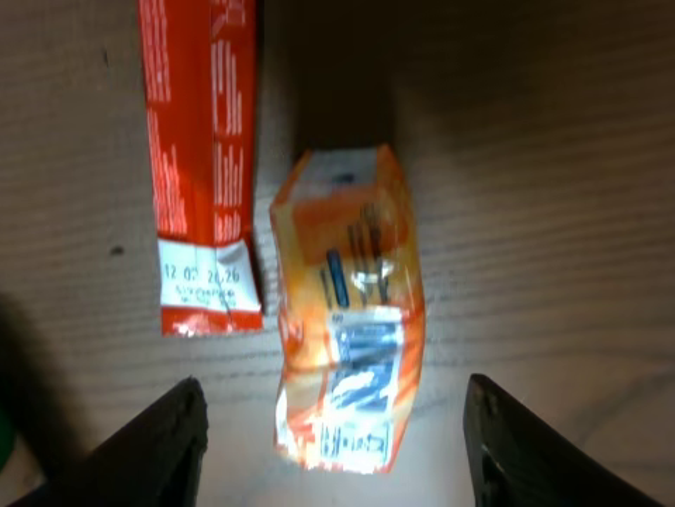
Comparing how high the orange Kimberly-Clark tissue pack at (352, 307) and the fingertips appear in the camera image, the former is higher.
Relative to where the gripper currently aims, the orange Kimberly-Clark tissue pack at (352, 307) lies 0.5 centimetres right and 2.0 centimetres up.
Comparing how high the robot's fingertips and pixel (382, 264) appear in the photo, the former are lower.
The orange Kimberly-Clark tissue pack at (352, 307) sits 9.7 centimetres from the camera.
